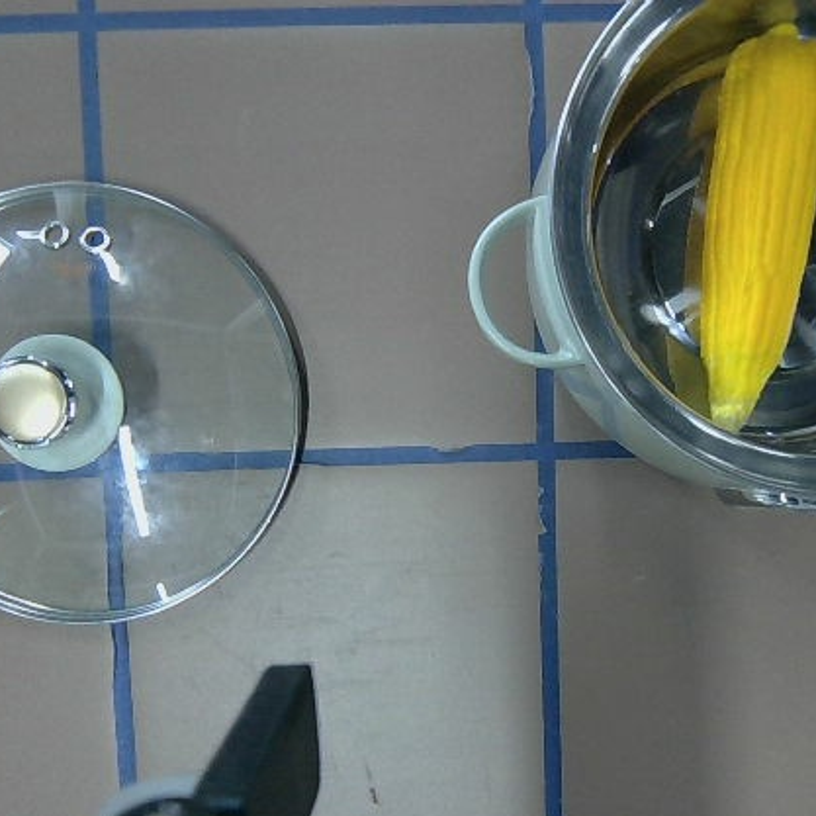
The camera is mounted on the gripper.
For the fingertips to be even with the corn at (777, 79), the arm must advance 29 centimetres.
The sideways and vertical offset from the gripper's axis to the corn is 10 centimetres to the right and 16 centimetres up.
